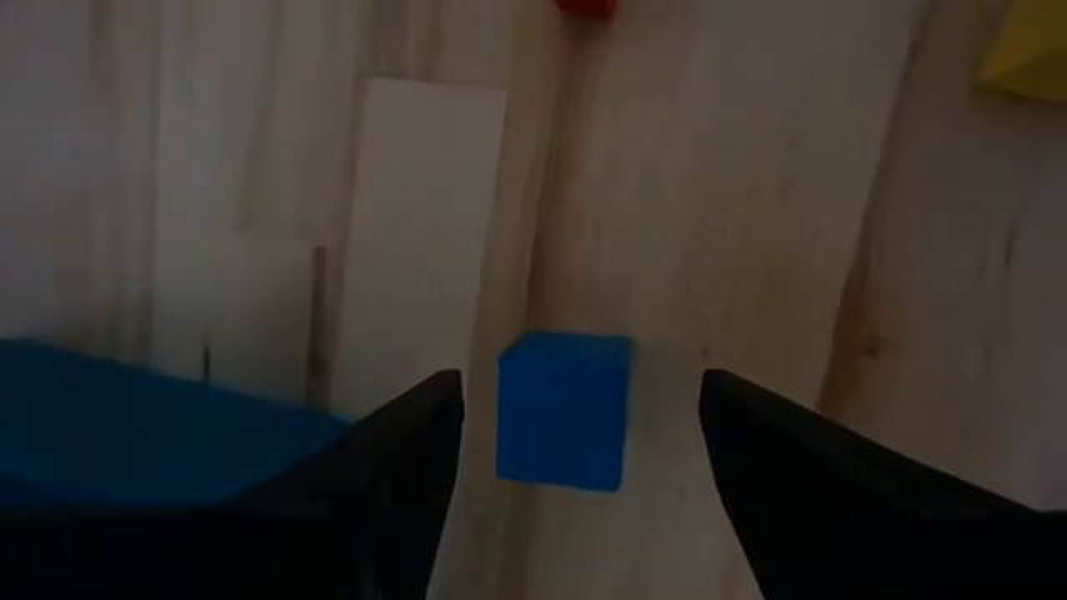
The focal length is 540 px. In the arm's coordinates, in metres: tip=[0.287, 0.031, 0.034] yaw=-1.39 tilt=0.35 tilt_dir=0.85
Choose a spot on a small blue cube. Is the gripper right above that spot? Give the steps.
Small blue cube: pixel (567, 409)
Spot straight below the gripper: (591, 390)
Gap right in the image ≈ -0.006 m
Gap up in the image ≈ -0.004 m
Image right, in the arm's axes = (cos(yaw), sin(yaw)) = (cos(-1.39), sin(-1.39)) = (0.180, -0.984)
Image up, in the arm's axes = (-sin(yaw), cos(yaw)) = (0.984, 0.180)
Move = gap right × image right + gap up × image up = -0.006 × (0.180, -0.984) + (-0.004) × (0.984, 0.180) = (-0.005, 0.005) m
Target = tip + move = (0.287, 0.031) + (-0.005, 0.005) = (0.282, 0.036) m
Distance to move = √((-0.005)² + 0.005²) = 0.007 m
Lined up (within 0.02 m)? 0.007 < 0.02, so yes
